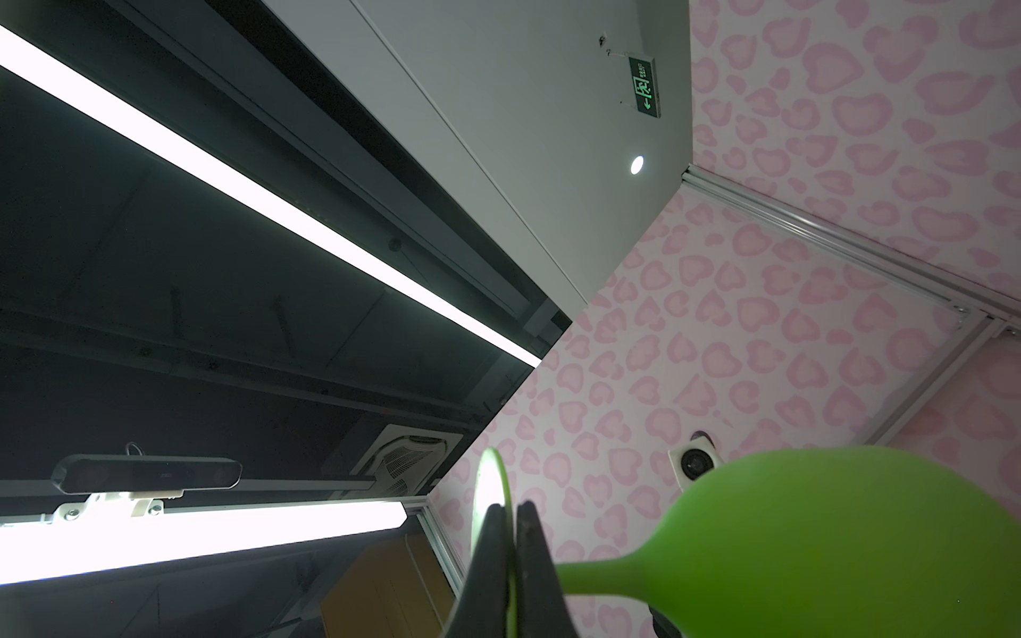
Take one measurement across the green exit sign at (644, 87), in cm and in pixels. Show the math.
Actual size ≈ 27.1 cm
Edges: (641, 59), (648, 113)
Size in pixels = √((648 - 641)² + (113 - 59)²) = 54 px
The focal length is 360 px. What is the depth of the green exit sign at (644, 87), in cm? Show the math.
Depth = focal length · actual size / size in pixels = 360 · 27.1 / 54 = 180.7 cm
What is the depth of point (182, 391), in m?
2.120
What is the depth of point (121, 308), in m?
1.915
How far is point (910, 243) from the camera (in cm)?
59.6
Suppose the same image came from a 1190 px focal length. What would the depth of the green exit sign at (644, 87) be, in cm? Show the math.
Depth = focal length · actual size / size in pixels = 1190 · 27.1 / 54 = 597.2 cm
